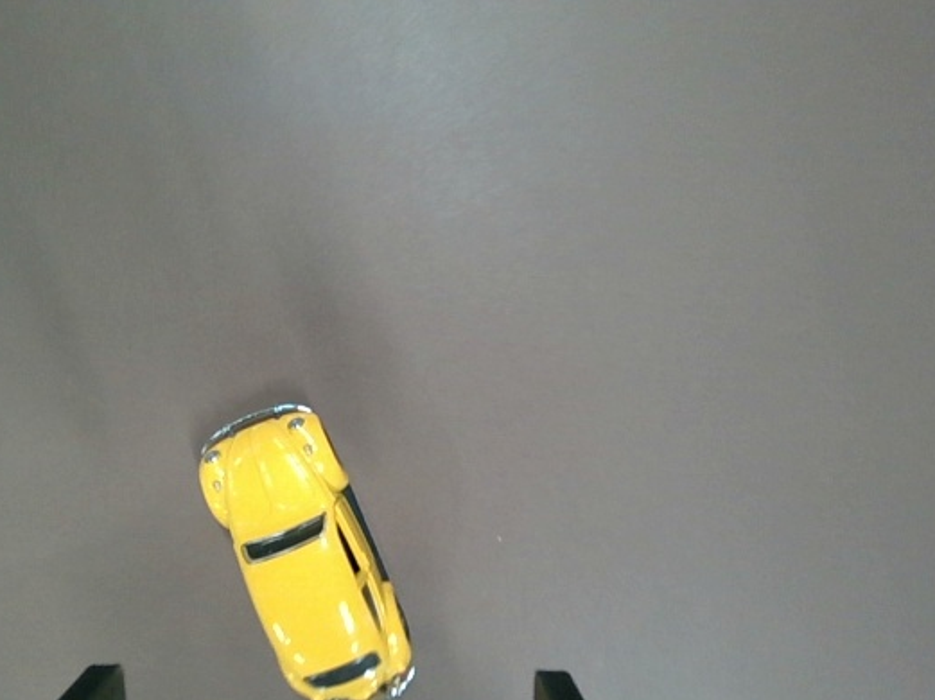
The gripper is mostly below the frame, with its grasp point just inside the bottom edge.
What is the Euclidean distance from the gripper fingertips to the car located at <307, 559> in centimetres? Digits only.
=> 6.1
